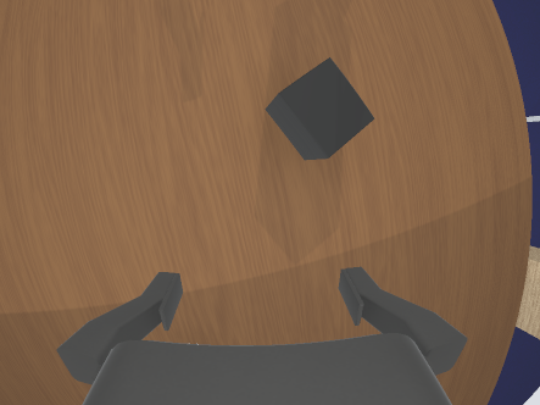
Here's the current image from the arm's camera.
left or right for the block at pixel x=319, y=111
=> right
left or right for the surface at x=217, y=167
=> left
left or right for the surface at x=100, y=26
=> left
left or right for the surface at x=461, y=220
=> right
